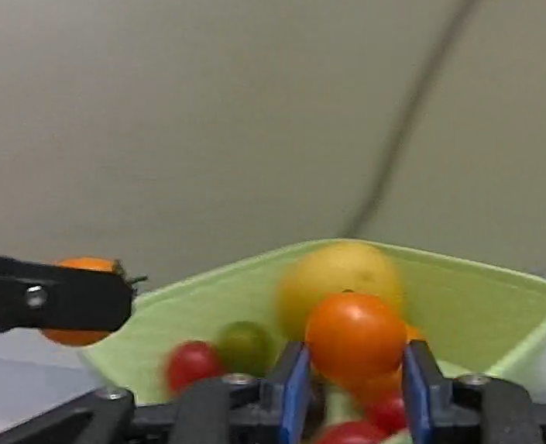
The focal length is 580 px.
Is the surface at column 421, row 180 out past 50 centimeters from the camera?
No

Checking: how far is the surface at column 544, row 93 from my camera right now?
Approximately 33.4 centimeters

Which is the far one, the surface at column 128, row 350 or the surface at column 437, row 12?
The surface at column 437, row 12

